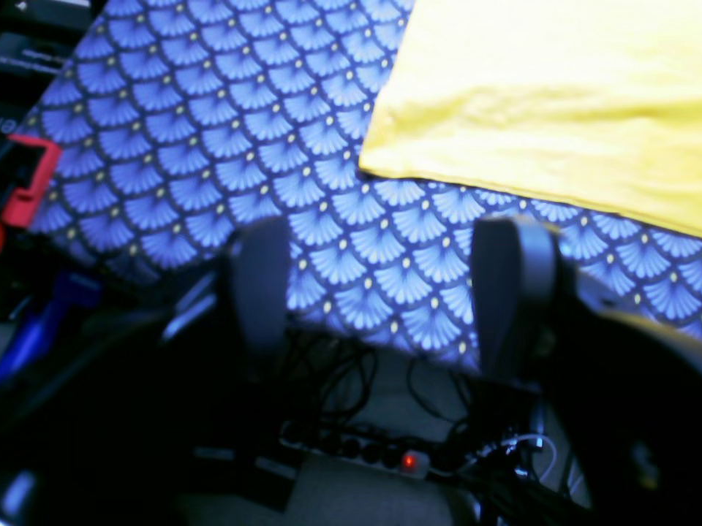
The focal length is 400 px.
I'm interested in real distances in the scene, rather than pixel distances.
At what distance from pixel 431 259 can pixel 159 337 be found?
7.26 inches

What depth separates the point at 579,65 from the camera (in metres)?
0.268

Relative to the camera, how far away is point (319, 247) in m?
0.241

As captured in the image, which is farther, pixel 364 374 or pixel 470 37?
pixel 364 374

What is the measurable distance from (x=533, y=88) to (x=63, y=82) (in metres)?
0.317

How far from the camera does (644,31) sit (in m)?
0.280

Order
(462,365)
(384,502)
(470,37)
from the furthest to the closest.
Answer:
(384,502) > (470,37) > (462,365)

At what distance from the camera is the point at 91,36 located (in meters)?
0.293

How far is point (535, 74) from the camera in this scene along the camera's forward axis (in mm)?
266

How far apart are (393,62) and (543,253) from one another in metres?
0.248

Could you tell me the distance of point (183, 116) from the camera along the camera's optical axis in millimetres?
273

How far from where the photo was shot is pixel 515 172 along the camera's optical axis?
9.81 inches

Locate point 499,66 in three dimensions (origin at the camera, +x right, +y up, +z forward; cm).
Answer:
(10.4, 13.8, 27.0)

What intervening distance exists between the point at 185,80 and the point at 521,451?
0.858 meters

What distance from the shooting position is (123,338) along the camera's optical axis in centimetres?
6.7

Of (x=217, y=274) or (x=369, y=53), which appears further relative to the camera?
(x=369, y=53)

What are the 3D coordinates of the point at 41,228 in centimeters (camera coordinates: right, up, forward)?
(-18.2, 2.0, 24.9)

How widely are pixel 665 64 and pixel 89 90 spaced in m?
0.401

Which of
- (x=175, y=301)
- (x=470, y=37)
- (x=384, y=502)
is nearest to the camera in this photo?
(x=175, y=301)

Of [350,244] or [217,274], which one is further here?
[350,244]

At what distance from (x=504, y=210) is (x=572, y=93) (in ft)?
0.331

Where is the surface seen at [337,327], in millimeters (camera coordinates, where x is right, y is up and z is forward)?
(-7, -37, 226)

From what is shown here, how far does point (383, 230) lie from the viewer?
0.797 ft
